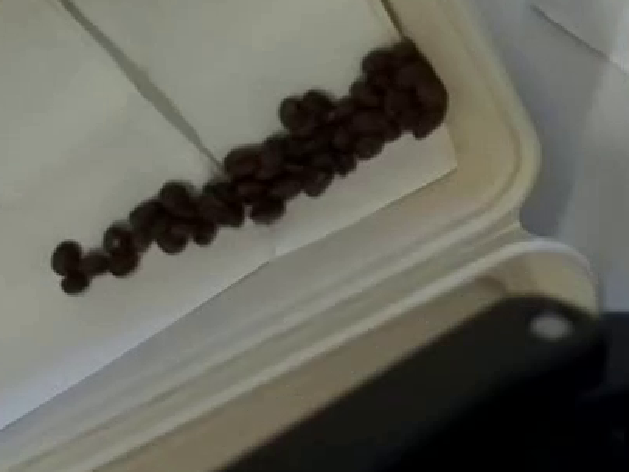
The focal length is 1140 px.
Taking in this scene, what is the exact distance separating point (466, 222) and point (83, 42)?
4.79 inches

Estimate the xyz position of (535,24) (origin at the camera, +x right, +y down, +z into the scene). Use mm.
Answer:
(68, -66, 346)

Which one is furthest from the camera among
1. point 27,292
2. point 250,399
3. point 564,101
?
point 250,399

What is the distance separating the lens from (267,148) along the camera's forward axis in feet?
1.174

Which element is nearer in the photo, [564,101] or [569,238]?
[564,101]

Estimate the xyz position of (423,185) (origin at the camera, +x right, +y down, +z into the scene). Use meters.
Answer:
(0.034, -0.016, 0.352)

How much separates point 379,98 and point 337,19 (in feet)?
0.094

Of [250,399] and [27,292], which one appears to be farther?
[250,399]

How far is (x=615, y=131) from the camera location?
1.214ft

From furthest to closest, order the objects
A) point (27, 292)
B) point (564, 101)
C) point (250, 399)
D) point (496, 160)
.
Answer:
1. point (250, 399)
2. point (27, 292)
3. point (564, 101)
4. point (496, 160)

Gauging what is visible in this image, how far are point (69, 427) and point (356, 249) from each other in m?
0.106

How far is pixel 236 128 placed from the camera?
14.00 inches

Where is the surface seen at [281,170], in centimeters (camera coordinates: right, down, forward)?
(-0.9, -2.1, 36.1)

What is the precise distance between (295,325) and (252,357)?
0.018 meters

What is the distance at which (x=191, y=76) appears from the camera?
0.344 metres

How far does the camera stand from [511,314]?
12.0 cm

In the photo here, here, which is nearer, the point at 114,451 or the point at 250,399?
the point at 114,451

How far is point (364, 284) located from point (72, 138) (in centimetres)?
9.7

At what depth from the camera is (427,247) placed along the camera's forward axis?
34.6 cm

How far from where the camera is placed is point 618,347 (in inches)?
4.89

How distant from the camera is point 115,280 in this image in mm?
386

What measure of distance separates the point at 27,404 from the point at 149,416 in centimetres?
4.0

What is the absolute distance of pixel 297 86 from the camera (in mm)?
348
